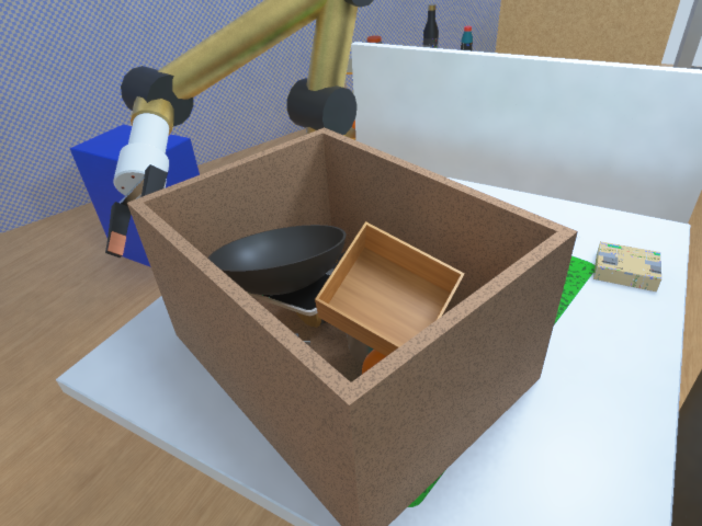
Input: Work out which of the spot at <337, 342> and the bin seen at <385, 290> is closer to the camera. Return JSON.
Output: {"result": "bin seen at <385, 290>"}
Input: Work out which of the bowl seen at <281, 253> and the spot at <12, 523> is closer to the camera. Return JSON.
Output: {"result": "bowl seen at <281, 253>"}
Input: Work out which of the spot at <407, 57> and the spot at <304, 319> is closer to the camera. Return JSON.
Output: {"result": "spot at <304, 319>"}
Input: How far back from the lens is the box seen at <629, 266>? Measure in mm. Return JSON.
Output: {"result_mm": 754}
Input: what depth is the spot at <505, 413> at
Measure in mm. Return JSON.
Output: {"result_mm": 590}
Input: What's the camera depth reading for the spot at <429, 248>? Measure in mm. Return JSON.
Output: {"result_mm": 660}
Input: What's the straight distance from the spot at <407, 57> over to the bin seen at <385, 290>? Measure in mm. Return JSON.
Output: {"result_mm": 703}
